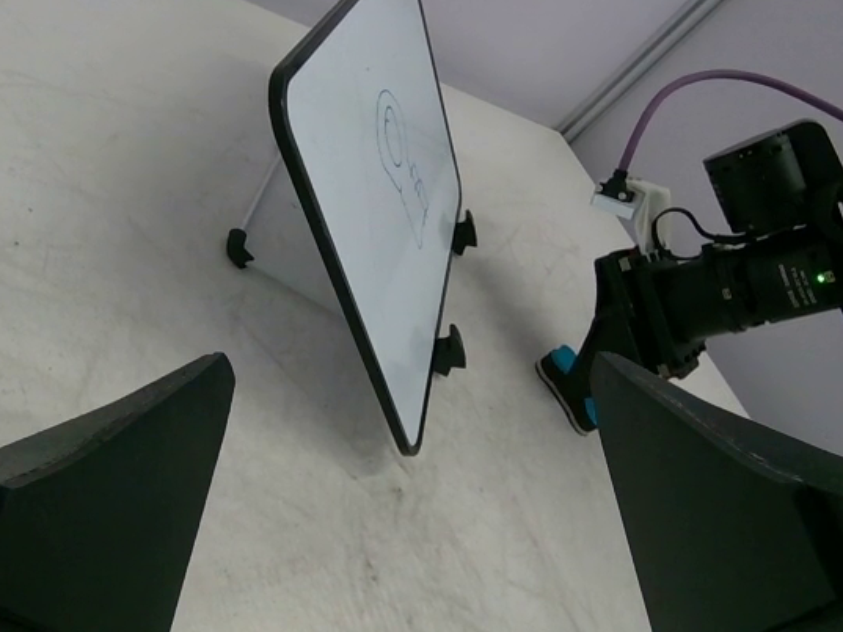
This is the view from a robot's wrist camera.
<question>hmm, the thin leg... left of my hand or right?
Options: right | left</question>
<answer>left</answer>
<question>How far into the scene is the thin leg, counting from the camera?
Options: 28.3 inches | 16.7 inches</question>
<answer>16.7 inches</answer>
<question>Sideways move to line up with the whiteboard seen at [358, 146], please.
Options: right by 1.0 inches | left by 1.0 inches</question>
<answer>left by 1.0 inches</answer>
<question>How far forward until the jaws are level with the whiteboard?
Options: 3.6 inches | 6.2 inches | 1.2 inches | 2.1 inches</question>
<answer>6.2 inches</answer>
